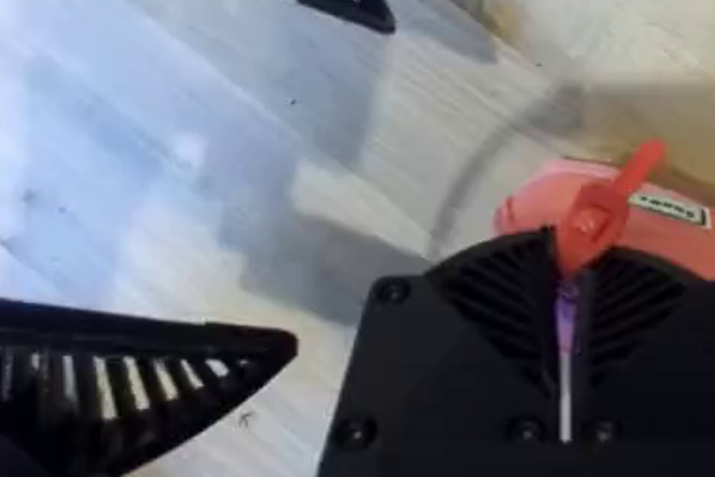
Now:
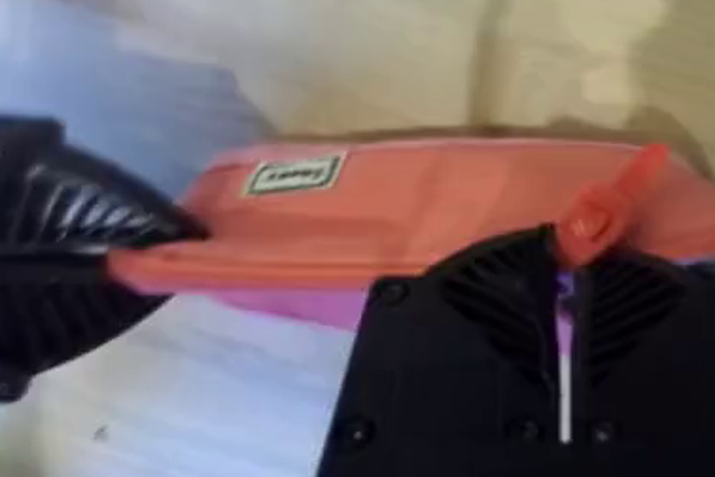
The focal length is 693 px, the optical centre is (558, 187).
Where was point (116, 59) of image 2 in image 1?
[476, 67]
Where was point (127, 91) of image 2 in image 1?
[471, 98]
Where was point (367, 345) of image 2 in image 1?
on the gripper
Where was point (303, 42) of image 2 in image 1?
[664, 114]
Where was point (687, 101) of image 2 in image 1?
out of view
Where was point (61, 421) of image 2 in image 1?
hidden
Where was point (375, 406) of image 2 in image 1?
on the gripper
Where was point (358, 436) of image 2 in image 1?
on the gripper
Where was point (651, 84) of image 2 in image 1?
out of view
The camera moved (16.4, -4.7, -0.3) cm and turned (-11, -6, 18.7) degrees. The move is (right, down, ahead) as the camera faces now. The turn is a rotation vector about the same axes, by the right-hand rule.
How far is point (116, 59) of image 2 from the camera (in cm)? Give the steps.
Same point in image 1: (476, 67)
Lens distortion: small
Corrected for the turn = (476, 67) rotated by (11, 6, -18.7) degrees = (488, -49)
Disparity in x = 488 - 116 = 372 px
Pixels from centre = 488 - 558 = -70 px
Depth = (focal length * move right - pixels from centre * move ahead) / disparity = (693 * 16.4 - (-70) * (-0.3)) / 372 = (11365.2 - 21) / 372 = 11344.2 / 372 = 30.5 cm
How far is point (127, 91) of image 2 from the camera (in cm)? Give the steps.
Same point in image 1: (471, 98)
Lens distortion: small
Corrected for the turn = (471, 98) rotated by (11, 6, -18.7) degrees = (494, -16)
Disparity in x = 494 - 127 = 367 px
Pixels from centre = 494 - 558 = -64 px
Depth = (focal length * move right - pixels from centre * move ahead) / disparity = (693 * 16.4 - (-64) * (-0.3)) / 367 = (11365.2 - 19.2) / 367 = 11346 / 367 = 30.9 cm
